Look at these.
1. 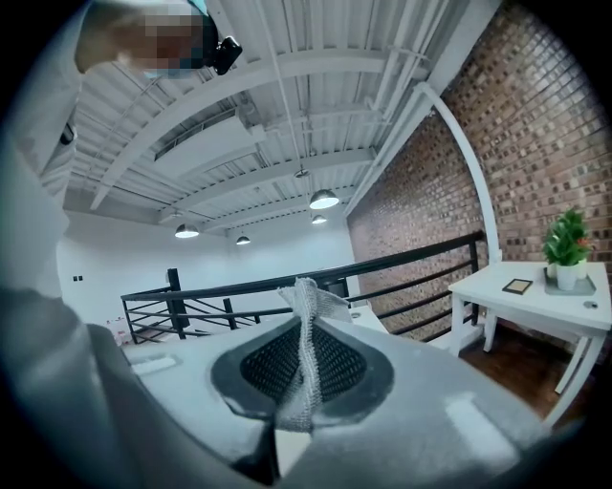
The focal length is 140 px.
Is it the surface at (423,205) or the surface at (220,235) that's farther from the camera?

For the surface at (423,205) versus the surface at (220,235), the deeper object is the surface at (220,235).

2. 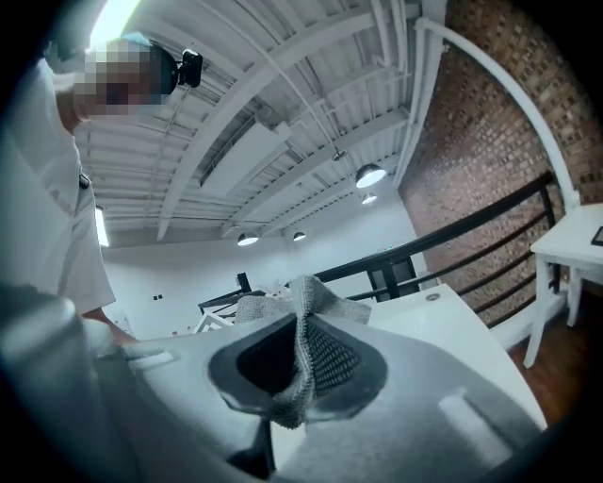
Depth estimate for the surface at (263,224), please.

The z-distance from the camera to the surface at (263,224) is 5.4 m.

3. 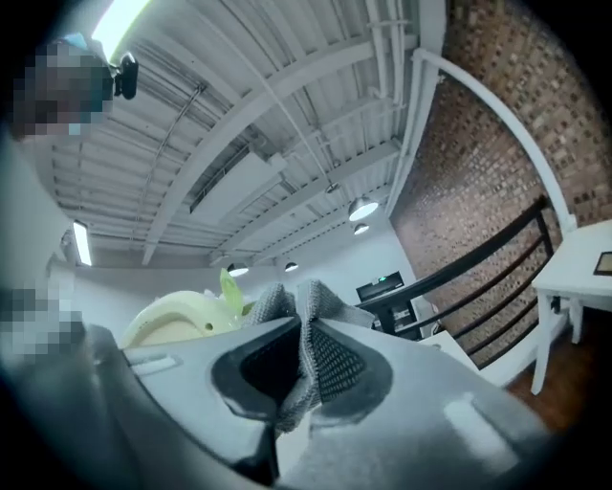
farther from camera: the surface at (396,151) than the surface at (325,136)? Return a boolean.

true

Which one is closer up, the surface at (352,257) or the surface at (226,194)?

Checking the surface at (352,257) against the surface at (226,194), the one with less depth is the surface at (226,194).

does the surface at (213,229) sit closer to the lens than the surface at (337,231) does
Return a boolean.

true

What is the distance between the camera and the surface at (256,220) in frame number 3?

The picture puts the surface at (256,220) in frame number 3 at a depth of 3.2 m.

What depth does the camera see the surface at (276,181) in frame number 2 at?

From the lens, the surface at (276,181) in frame number 2 is about 3.0 m away.

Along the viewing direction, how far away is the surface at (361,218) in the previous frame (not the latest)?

The surface at (361,218) in the previous frame (not the latest) sits 5.4 m from the camera.

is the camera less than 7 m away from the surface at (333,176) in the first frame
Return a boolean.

true

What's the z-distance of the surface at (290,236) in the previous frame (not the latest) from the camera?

The depth of the surface at (290,236) in the previous frame (not the latest) is 6.2 m.

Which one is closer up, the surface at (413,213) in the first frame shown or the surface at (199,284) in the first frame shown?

Checking the surface at (413,213) in the first frame shown against the surface at (199,284) in the first frame shown, the one with less depth is the surface at (413,213) in the first frame shown.

